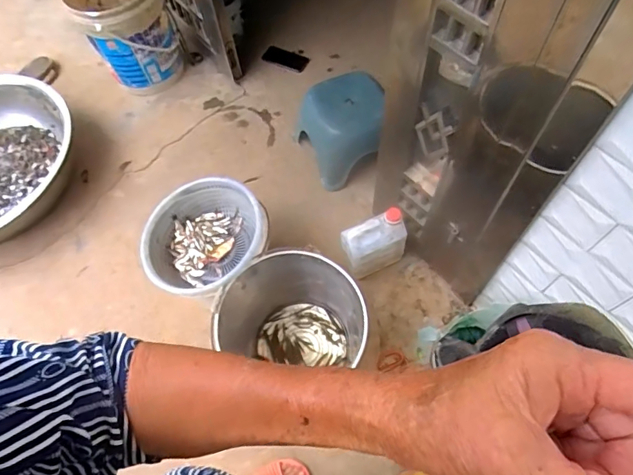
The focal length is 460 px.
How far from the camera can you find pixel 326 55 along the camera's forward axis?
1.727 m

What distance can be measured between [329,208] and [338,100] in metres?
0.329

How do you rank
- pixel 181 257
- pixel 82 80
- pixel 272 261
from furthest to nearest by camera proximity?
pixel 82 80, pixel 181 257, pixel 272 261

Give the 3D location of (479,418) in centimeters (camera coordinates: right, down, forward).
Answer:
(5.9, 6.6, 16.6)

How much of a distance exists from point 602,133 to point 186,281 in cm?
91.5

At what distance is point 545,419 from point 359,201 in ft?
4.131

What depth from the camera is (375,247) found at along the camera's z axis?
1.157 meters

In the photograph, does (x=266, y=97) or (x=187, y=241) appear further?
(x=266, y=97)

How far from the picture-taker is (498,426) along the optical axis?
0.525 feet

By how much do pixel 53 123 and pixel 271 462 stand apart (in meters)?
1.244

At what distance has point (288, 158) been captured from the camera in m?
1.487

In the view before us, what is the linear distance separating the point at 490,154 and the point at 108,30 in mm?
1137

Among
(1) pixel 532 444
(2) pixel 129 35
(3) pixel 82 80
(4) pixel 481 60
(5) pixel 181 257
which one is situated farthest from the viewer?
(3) pixel 82 80

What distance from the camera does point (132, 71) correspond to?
1.507 metres

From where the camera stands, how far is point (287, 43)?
1.699m

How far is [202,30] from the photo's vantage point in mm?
1637

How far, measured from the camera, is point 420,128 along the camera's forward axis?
923mm

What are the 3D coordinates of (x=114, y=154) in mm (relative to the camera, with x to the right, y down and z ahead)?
(-666, -273, 1502)

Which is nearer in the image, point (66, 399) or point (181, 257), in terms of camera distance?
point (66, 399)

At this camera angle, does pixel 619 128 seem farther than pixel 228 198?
No

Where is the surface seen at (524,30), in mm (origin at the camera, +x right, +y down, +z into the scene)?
(281, -281, 616)

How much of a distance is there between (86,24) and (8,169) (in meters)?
0.524

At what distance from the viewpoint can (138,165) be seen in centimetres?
148.9
